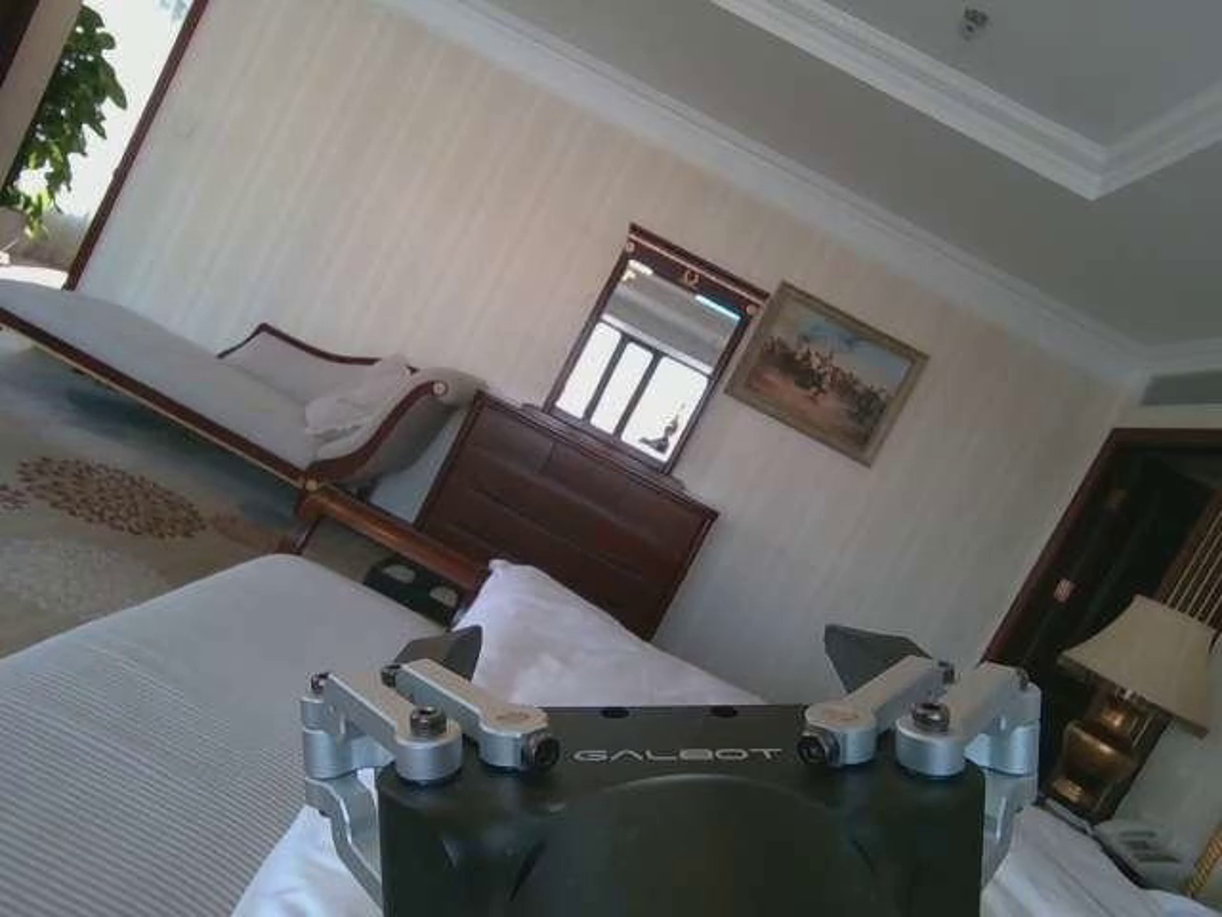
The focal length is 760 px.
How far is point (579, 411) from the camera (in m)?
3.647
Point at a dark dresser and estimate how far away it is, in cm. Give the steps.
Position in the image: (527, 491)
Opposite edges: (449, 456), (685, 574)
Size in the image = sqrt((685 - 449)^2 + (574 - 456)^2) = 264 px
True size ≈ 113.3 cm
Distance from the camera = focal length * true size / size in the image = 760 * 113.3 / 264 = 326.2 cm
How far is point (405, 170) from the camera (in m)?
3.631
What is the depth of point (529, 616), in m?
1.483
